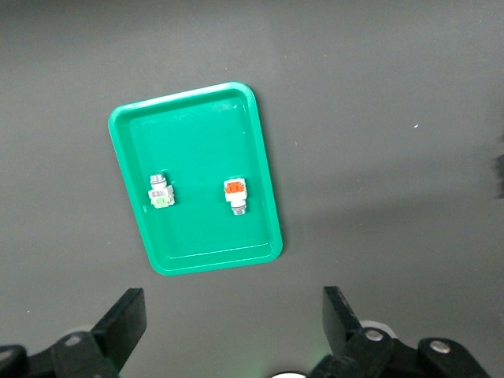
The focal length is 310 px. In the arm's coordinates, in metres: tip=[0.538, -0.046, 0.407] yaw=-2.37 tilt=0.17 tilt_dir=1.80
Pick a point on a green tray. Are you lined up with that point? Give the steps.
Green tray: at (198, 137)
Going straight down, the gripper lands at: (267, 177)
Gap right in the picture ≈ -0.124 m
Gap up in the picture ≈ 0.072 m
Picture right, in the arm's axes = (cos(yaw), sin(yaw)) = (cos(-2.37), sin(-2.37)) = (-0.717, -0.697)
Picture up, in the arm's axes = (-sin(yaw), cos(yaw)) = (0.697, -0.717)
Move = gap right × picture right + gap up × picture up = -0.124 × (-0.717, -0.697) + 0.072 × (0.697, -0.717) = (0.139, 0.035) m
New position = tip + move = (0.538, -0.046) + (0.139, 0.035) = (0.677, -0.011) m
Distance to move = √(0.139² + 0.035²) = 0.143 m
Lined up (within 0.02 m)? 0.143 ≥ 0.02, so no
